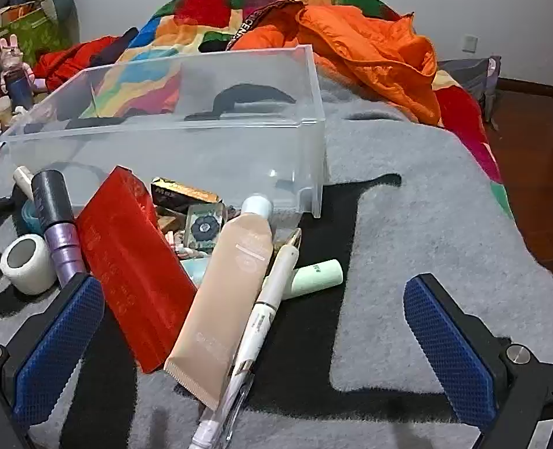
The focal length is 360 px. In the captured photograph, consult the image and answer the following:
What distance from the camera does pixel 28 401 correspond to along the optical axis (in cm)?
5.7

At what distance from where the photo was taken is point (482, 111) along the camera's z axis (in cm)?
149.0

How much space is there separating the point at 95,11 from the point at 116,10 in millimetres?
135

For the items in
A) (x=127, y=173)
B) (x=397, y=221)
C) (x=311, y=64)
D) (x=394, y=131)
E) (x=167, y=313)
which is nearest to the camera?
(x=167, y=313)

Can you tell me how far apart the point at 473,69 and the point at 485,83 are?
0.292 ft

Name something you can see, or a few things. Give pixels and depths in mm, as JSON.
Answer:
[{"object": "beige tube", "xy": [227, 303], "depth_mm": 170}, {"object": "orange jacket", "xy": [369, 54], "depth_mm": 497}, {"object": "white pen", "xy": [253, 332], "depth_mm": 169}]

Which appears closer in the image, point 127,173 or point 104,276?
point 104,276

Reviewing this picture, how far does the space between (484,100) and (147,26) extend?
4.953 feet

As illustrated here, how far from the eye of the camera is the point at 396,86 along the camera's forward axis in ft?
1.587

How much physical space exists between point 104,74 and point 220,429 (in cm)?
36.5

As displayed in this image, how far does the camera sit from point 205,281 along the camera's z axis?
0.575 feet

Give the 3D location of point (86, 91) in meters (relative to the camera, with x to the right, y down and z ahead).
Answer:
(-0.213, -0.144, 0.341)

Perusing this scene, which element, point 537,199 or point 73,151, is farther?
point 537,199

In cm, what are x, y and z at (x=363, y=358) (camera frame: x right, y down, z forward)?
(4.6, 7.1, 17.7)

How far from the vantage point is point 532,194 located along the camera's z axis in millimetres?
1217

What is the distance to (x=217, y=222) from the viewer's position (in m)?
0.231

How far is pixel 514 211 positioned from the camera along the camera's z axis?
3.826 ft

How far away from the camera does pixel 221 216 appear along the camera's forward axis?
0.233 metres
